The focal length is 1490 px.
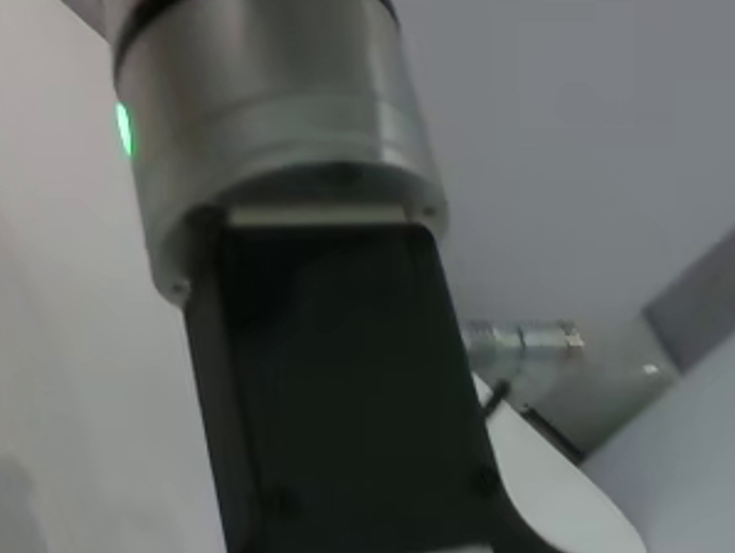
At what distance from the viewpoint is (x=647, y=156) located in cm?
89.8

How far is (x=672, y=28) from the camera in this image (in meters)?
0.841

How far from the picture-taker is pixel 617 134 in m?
0.882

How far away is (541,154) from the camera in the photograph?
881 mm

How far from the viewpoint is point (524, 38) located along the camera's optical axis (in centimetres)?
82.9

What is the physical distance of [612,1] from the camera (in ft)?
2.702

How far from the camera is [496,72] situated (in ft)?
2.755

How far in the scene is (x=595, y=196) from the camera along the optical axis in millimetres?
910

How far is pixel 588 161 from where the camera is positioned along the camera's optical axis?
0.891 m

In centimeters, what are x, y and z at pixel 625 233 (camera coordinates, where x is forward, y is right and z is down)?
(93.5, 16.1, -2.7)
